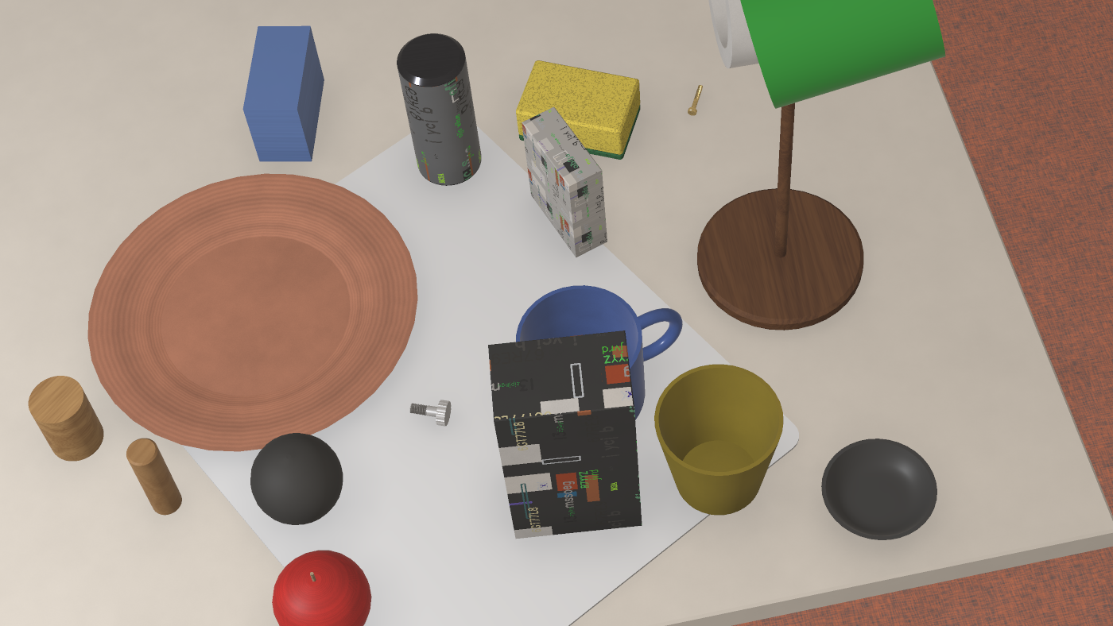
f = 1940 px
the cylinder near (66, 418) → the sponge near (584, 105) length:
0.5m
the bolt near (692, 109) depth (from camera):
1.6m
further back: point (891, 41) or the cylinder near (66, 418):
The cylinder near (66, 418)
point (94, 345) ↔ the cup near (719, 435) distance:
0.5m
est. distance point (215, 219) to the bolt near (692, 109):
0.4m
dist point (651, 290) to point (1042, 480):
0.3m
